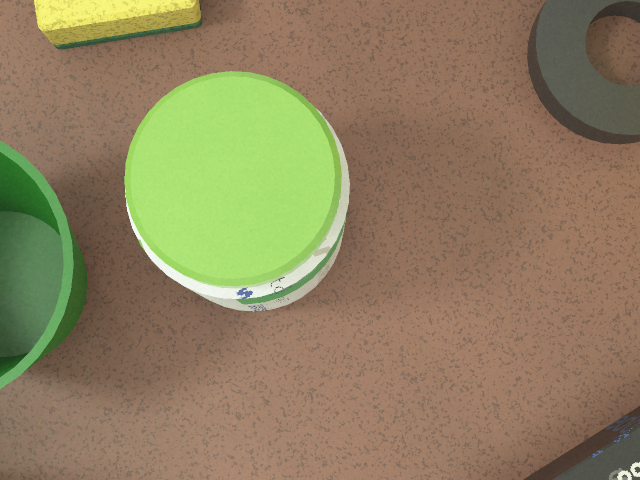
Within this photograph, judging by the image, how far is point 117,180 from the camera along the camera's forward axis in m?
0.460

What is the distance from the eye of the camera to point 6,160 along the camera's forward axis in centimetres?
37.8

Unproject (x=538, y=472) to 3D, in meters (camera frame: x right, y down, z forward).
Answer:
(0.080, 0.085, 0.444)

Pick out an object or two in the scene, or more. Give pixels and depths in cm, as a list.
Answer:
- jar (238, 190): 34.5 cm

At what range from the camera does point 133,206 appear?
0.345 metres

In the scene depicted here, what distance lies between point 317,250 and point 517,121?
0.136 metres

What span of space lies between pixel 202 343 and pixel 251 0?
0.133 m

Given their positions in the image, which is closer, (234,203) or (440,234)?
(234,203)

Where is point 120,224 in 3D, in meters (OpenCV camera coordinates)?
(-0.076, -0.006, 0.458)

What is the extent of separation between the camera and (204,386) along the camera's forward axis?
1.484 ft

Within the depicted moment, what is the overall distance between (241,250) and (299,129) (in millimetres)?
38

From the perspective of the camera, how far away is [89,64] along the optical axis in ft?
1.524

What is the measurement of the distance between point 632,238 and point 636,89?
5.6cm

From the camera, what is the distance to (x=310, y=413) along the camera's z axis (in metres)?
0.451

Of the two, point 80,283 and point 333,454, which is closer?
point 80,283

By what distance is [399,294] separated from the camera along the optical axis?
1.495 feet

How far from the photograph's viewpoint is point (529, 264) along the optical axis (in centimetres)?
45.7

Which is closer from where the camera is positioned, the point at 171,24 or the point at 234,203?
the point at 234,203
